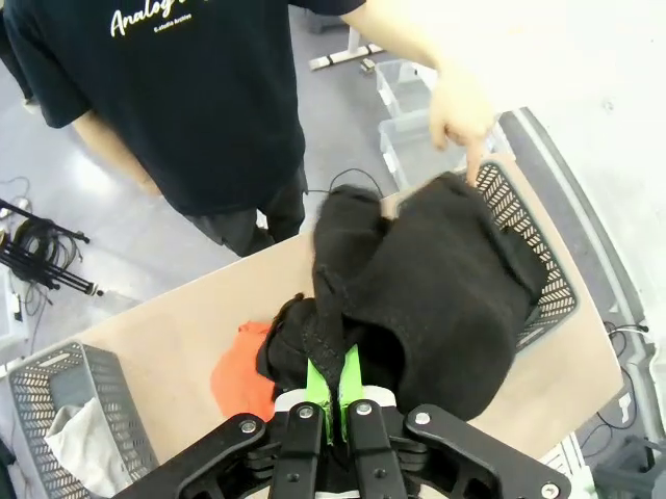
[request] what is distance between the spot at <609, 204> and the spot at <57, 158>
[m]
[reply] 3.065 metres
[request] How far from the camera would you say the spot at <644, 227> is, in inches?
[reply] 51.5 inches
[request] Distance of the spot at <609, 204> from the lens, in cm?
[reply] 149.6 centimetres
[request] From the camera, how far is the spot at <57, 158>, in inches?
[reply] 70.7 inches
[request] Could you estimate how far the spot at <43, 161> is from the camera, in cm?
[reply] 179.3 centimetres
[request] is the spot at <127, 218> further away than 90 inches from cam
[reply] no
